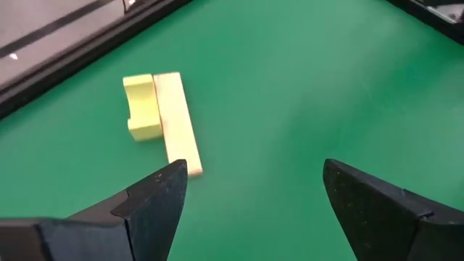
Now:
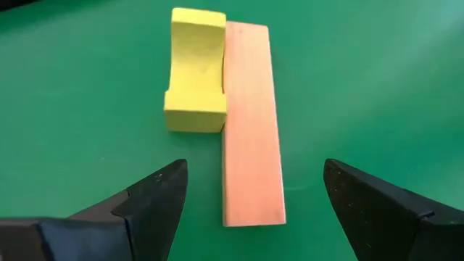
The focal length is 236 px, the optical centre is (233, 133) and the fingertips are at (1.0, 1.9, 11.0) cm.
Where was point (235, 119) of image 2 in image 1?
[168, 127]
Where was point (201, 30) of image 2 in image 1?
[140, 86]
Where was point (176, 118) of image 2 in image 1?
[137, 132]
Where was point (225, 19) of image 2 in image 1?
[151, 77]
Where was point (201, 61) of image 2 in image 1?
[144, 101]
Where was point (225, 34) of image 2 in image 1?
[154, 83]
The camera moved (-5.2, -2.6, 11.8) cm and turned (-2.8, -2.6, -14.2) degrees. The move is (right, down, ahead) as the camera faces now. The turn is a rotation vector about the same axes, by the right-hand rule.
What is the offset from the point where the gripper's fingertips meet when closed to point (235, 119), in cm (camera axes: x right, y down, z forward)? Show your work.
Match in image 1: (168, 127)
Lens distortion: small
Corrected for the turn = (168, 127) rotated by (2.8, 2.6, 14.2) degrees = (184, 101)
Parallax in x = 184 − 235 = -51 px
Pixels from centre = 184 − 233 = -49 px
Depth = (focal length × move right − pixels from centre × move ahead) ÷ parallax = (236 × (-5.2) − (-49) × 11.8) ÷ (-51) = (-1227.2 − (-578.2)) ÷ (-51) = -649 ÷ (-51) = 12.7 cm
Right of the camera = (x − centre x) × depth ÷ focal length = (235 − 233) × 12.7 ÷ 236 = 0.1 cm
Down from the camera = (y − centre y) × depth ÷ focal length = (119 − 133) × 12.7 ÷ 236 = -0.8 cm
Offset = (right, down, depth) − fingertips = (0.1, -0.8, 12.7) − (1.0, 1.9, 11.0) = (-0.9, -2.7, 1.7) cm
Between the fingers? no
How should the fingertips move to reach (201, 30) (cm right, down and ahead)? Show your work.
Match in image 1: (140, 86)
Lens distortion: small
Corrected for the turn = (140, 86) rotated by (2.8, 2.6, 14.2) degrees = (167, 55)
Parallax in x = 167 − 201 = -34 px
Pixels from centre = 167 − 233 = -66 px
Depth = (focal length × move right − pixels from centre × move ahead) ÷ parallax = (236 × (-5.2) − (-66) × 11.8) ÷ (-34) = (-1227.2 − (-778.8)) ÷ (-34) = -448.4 ÷ (-34) = 13.2 cm
Right of the camera = (x − centre x) × depth ÷ focal length = (201 − 233) × 13.2 ÷ 236 = -1.8 cm
Down from the camera = (y − centre y) × depth ÷ focal length = (30 − 133) × 13.2 ÷ 236 = -5.8 cm
Offset = (right, down, depth) − fingertips = (-1.8, -5.8, 13.2) − (1.0, 1.9, 11.0) = (-2.8, -7.7, 2.2) cm
Between the fingers? no
